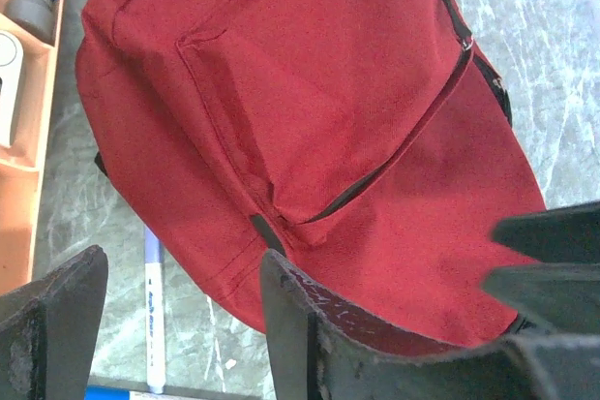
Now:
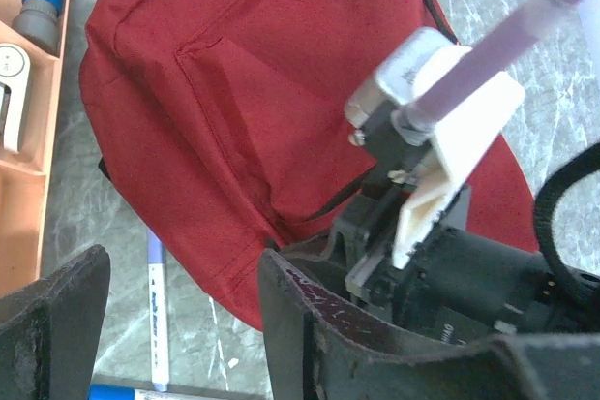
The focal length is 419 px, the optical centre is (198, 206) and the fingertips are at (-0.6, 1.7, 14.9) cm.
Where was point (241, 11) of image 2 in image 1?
out of view
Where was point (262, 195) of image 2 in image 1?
[264, 193]
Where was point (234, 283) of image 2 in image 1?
[235, 283]
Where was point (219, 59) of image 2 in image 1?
[222, 51]
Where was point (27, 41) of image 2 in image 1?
[20, 28]
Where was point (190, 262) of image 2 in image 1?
[188, 262]
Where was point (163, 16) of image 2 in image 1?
[163, 4]
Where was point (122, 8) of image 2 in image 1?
out of view
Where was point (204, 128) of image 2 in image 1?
[205, 123]
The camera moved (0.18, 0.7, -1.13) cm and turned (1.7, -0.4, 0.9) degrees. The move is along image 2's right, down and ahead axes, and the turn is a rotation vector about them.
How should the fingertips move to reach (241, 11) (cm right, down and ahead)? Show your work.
Same point in image 1: out of view, so can't triangulate
Depth by eye ≈ 29.0 cm
Right of the camera = (x - centre x) × depth / focal length = (241 - 198) × 29.0 / 419 = 3.0 cm
Down from the camera = (y - centre y) × depth / focal length = (11 - 206) × 29.0 / 419 = -13.5 cm
From the fingertips = (right, down, depth) - fingertips = (3.0, -13.5, 29.0) - (-0.6, 1.7, 14.9) = (3.6, -15.2, 14.1) cm
Would closing now pinch that exact spot? no
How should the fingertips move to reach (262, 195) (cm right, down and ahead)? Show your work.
Same point in image 1: (264, 193)
Lens distortion: small
Without the rotation = (264, 193) rotated by (-1.7, 0.4, -0.9) degrees = (267, 204)
Disparity in y = 204 - 195 = 9 px, too small to triangulate
Depth by eye ≈ 29.6 cm
Right of the camera = (x - centre x) × depth / focal length = (262 - 198) × 29.6 / 419 = 4.5 cm
Down from the camera = (y - centre y) × depth / focal length = (195 - 206) × 29.6 / 419 = -0.8 cm
From the fingertips = (right, down, depth) - fingertips = (4.5, -0.8, 29.6) - (-0.6, 1.7, 14.9) = (5.1, -2.5, 14.7) cm
Would closing now pinch that exact spot? no
